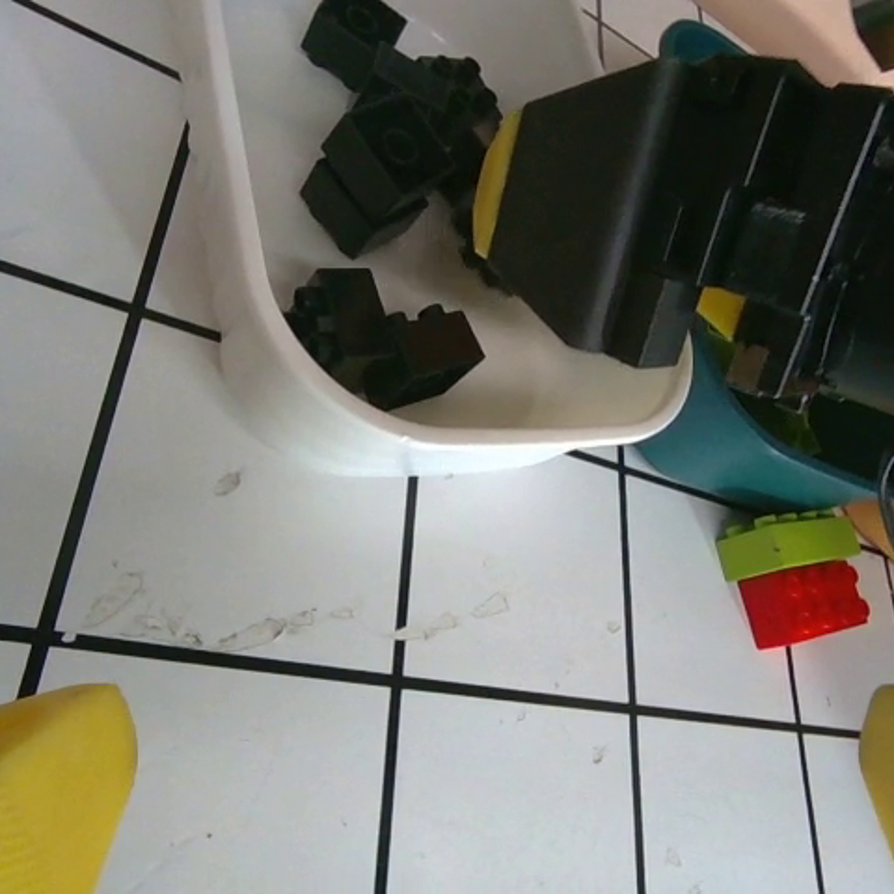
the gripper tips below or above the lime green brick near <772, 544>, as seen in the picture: Below.
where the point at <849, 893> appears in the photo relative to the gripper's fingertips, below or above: Below.
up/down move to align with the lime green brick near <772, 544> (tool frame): Down 103 millimetres.
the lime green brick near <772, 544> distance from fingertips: 252 millimetres.
